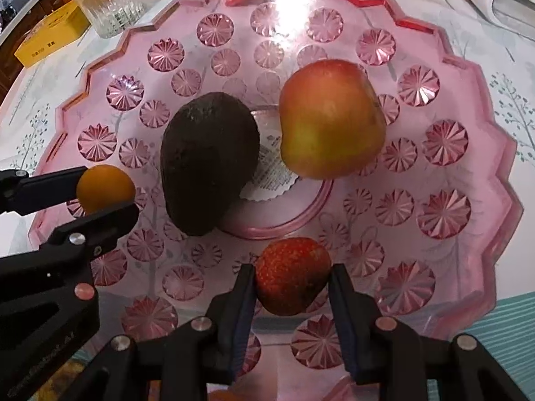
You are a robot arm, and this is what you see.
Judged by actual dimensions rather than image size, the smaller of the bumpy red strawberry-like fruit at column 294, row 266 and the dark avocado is the bumpy red strawberry-like fruit.
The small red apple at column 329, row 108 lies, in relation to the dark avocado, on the right side of it in the image.
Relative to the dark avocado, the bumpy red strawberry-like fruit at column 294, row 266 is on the right in the image.
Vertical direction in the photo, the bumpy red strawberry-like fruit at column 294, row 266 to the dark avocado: up.
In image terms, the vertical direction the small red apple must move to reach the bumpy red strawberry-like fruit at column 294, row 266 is down.
